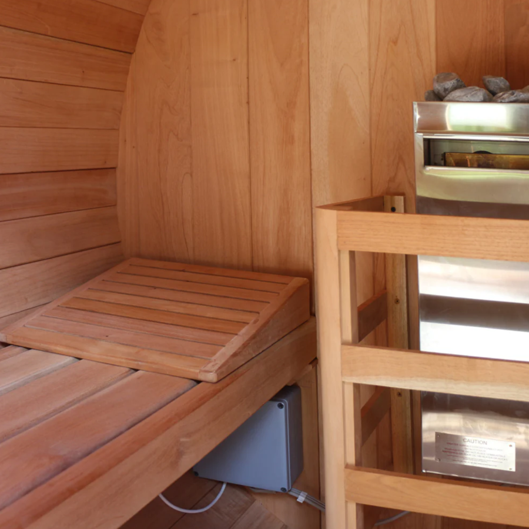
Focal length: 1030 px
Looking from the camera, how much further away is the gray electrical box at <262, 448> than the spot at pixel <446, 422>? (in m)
0.31 m.
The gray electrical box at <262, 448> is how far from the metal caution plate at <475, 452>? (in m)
0.49 m.
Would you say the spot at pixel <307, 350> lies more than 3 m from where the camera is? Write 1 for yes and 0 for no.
0
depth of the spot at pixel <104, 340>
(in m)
1.76 m.
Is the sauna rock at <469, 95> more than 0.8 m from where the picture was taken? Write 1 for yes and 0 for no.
1
